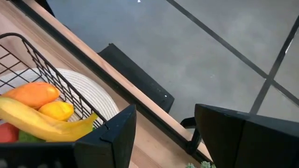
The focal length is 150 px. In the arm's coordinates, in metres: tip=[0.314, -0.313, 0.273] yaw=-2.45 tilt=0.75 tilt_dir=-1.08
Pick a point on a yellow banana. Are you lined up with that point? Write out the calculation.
Yellow banana: at (42, 122)
Spot straight below the gripper: (135, 133)
Error right in the picture ≈ -0.175 m
Error up in the picture ≈ 0.011 m
Picture right, in the arm's axes = (cos(yaw), sin(yaw)) = (cos(-2.45), sin(-2.45)) = (-0.770, -0.638)
Picture up, in the arm's axes = (-sin(yaw), cos(yaw)) = (0.638, -0.770)
Move = error right × picture right + error up × picture up = -0.175 × (-0.770, -0.638) + 0.011 × (0.638, -0.770) = (0.142, 0.103) m
New position = tip + move = (0.314, -0.313) + (0.142, 0.103) = (0.456, -0.210) m
Length of the move = √(0.142² + 0.103²) = 0.175 m
Lined up (within 0.02 m)? 0.175 ≥ 0.02, so no
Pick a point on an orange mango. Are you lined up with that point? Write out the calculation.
Orange mango: at (34, 94)
Spot straight below the gripper: (135, 133)
Error right in the picture ≈ -0.211 m
Error up in the picture ≈ 0.067 m
Picture right, in the arm's axes = (cos(yaw), sin(yaw)) = (cos(-2.45), sin(-2.45)) = (-0.770, -0.638)
Picture up, in the arm's axes = (-sin(yaw), cos(yaw)) = (0.638, -0.770)
Move = error right × picture right + error up × picture up = -0.211 × (-0.770, -0.638) + 0.067 × (0.638, -0.770) = (0.205, 0.083) m
New position = tip + move = (0.314, -0.313) + (0.205, 0.083) = (0.519, -0.230) m
Length of the move = √(0.205² + 0.083²) = 0.221 m
Lined up (within 0.02 m)? 0.221 ≥ 0.02, so no
